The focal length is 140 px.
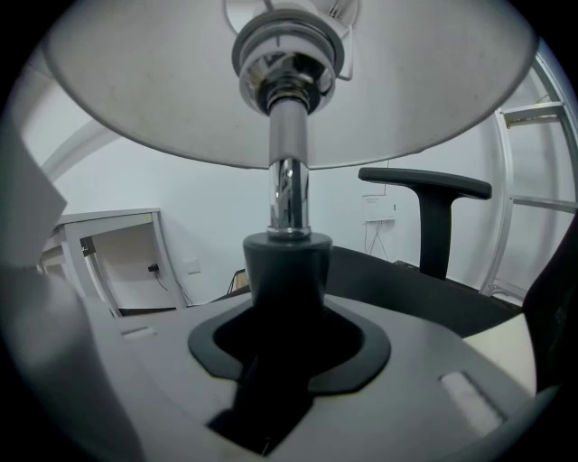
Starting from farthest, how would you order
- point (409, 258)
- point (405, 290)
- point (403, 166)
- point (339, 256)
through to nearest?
point (409, 258) → point (403, 166) → point (339, 256) → point (405, 290)

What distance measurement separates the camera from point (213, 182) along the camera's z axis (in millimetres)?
683

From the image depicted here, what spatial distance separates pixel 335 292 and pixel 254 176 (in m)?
0.745

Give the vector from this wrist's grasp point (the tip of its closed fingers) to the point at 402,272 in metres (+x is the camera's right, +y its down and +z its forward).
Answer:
(0.198, 0.025, 0.085)

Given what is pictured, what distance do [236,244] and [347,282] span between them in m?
0.711

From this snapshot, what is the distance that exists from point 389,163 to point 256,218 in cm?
103.3

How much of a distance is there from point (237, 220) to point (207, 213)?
183mm

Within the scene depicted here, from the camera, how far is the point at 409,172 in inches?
7.17

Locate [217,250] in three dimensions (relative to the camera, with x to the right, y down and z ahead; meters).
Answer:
(-0.446, 0.133, 0.743)

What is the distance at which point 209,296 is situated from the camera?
76.1cm

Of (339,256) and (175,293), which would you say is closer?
(339,256)

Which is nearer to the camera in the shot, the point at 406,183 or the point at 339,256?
the point at 406,183

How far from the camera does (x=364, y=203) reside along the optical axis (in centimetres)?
87.9

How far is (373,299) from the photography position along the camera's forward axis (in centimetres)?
15.8

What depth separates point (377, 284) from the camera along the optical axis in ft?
0.596

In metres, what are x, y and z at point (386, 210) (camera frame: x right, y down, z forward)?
(0.704, -0.130, 0.895)

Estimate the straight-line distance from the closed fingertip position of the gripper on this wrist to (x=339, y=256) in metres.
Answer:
0.199

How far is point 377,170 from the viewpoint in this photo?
222 mm

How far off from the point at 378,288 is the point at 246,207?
0.739 m

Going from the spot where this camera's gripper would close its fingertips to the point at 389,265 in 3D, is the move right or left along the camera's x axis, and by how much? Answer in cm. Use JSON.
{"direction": "right", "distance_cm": 18.8}

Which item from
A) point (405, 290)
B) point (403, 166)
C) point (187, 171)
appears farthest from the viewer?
point (403, 166)

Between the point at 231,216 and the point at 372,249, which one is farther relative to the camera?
the point at 372,249

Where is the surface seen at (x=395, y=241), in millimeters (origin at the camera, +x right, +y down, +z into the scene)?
(833, 108, 942)

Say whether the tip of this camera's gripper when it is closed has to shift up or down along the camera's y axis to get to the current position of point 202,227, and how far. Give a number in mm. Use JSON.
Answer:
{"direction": "up", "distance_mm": 54}

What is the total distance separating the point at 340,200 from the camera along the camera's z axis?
85.7 centimetres

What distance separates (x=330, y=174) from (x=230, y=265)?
0.858m

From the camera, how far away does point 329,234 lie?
87.4 cm
